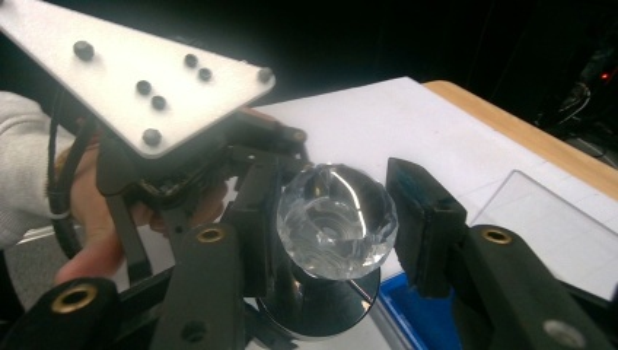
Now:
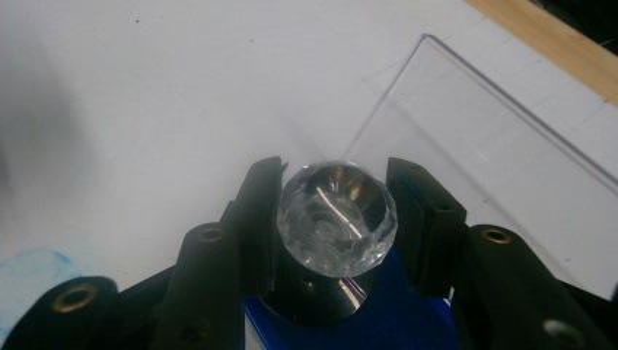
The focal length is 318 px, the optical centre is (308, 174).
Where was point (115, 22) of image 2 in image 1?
hidden
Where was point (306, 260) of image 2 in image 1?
moved
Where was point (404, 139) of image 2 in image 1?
hidden
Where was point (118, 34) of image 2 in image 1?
hidden
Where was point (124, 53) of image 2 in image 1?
hidden
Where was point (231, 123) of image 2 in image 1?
hidden
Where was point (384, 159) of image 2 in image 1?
hidden
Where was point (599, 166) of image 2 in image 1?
out of view
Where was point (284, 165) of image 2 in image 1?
hidden
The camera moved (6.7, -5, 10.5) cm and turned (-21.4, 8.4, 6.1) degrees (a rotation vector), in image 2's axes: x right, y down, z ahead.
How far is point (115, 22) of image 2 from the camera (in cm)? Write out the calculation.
Match in image 1: hidden, so can't triangulate
Depth: about 25.3 cm
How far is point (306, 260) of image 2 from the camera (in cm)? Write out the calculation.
Match in image 1: it moved, so can't triangulate
Depth: about 8.4 cm
